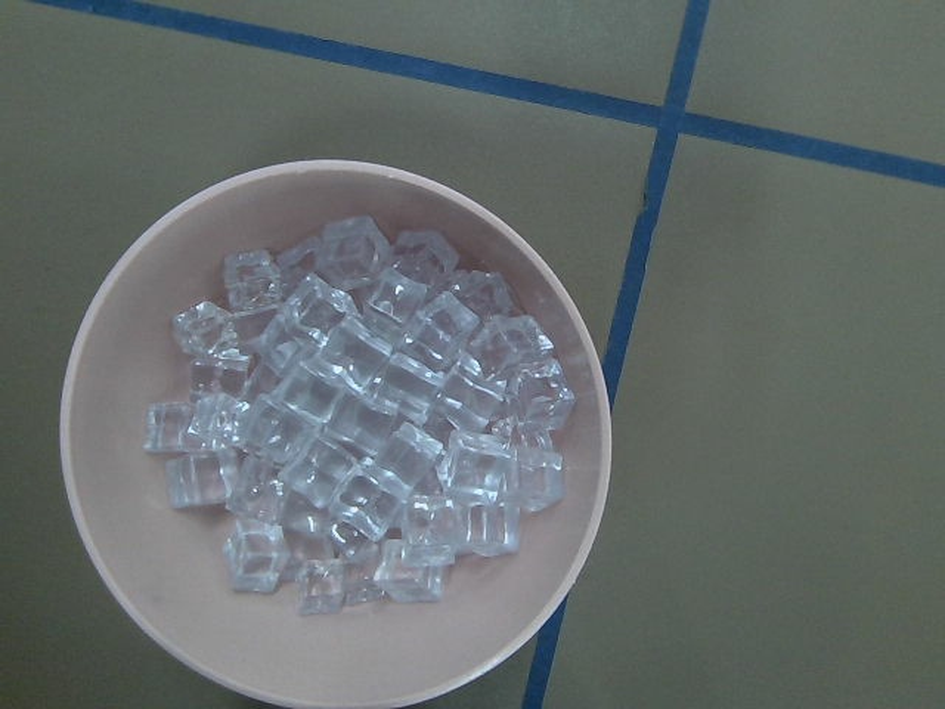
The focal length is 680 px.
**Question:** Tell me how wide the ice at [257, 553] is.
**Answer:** 2.7 cm.

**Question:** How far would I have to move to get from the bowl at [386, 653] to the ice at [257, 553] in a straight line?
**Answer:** 7.1 cm.

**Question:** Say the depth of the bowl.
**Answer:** 28.0 cm.

